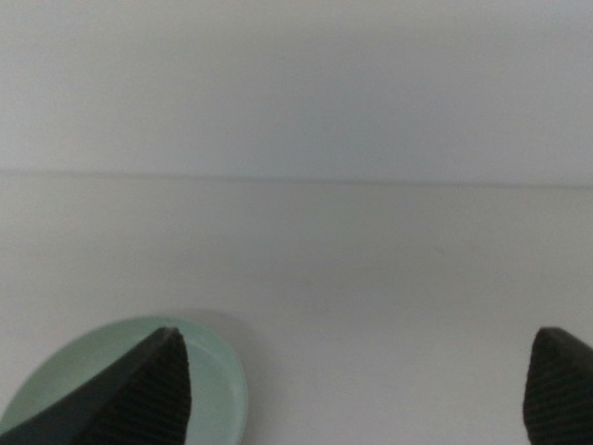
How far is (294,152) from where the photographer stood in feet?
1.961

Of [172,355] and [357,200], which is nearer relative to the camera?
[172,355]

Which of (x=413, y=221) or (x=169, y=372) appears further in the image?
(x=413, y=221)

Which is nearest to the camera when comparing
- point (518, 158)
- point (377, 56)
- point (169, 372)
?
point (169, 372)

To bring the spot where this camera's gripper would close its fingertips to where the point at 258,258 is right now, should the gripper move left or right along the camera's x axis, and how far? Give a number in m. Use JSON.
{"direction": "left", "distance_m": 0.049}

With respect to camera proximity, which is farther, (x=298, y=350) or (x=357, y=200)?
(x=357, y=200)

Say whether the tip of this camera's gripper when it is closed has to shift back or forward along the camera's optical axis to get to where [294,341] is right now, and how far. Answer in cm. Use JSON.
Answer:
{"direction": "forward", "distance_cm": 35.6}

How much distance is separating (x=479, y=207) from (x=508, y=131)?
80 mm

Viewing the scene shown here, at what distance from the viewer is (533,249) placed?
0.514m

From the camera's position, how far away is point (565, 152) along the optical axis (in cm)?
53.6

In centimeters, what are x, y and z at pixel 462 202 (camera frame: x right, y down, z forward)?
(17.2, -2.1, 57.2)

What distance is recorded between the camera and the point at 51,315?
20.96 inches

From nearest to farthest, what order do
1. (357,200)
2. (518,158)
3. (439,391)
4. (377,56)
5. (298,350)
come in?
(439,391), (298,350), (377,56), (518,158), (357,200)

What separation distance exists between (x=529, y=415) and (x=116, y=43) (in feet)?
1.730

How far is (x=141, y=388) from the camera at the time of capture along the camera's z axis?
0.311ft

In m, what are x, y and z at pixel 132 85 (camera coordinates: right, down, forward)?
(-0.166, -0.138, 0.576)

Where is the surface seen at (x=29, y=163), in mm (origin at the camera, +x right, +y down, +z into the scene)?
(-319, -70, 684)

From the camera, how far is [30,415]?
0.450 meters

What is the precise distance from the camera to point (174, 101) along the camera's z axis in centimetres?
58.0

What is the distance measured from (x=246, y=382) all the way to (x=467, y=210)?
28.2 cm

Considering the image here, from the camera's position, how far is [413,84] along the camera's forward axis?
0.516 metres

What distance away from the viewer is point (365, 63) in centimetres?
51.0

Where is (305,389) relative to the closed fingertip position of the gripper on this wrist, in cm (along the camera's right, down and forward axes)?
(-0.5, 9.9, 32.1)

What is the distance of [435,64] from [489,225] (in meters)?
0.165

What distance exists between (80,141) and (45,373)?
27.5 cm

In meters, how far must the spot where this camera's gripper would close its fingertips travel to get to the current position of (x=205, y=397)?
0.348

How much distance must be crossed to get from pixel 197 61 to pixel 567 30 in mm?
331
